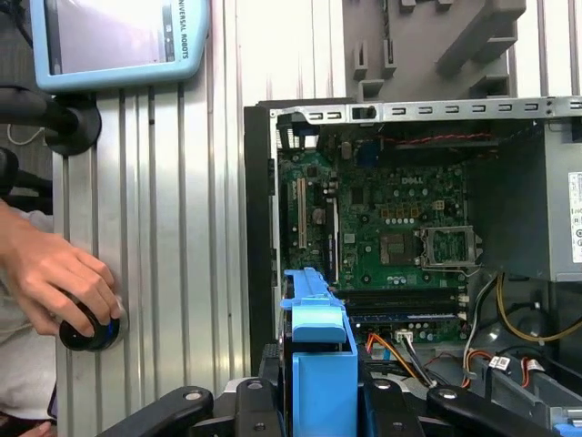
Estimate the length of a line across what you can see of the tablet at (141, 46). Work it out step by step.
True size ≈ 22.3 cm
Edge pixels: (34, 46), (203, 46)
Size in the image = 203 − 34 = 169 px
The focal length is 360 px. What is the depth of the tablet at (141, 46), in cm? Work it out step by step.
Depth = focal length × true size ÷ size in the image = 360 × 22.3 ÷ 169 = 47.5 cm
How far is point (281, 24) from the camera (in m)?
0.481
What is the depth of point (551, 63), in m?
0.468
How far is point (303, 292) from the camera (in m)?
0.154
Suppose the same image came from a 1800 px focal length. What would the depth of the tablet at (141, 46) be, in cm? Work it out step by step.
Depth = focal length × true size ÷ size in the image = 1800 × 22.3 ÷ 169 = 237.5 cm
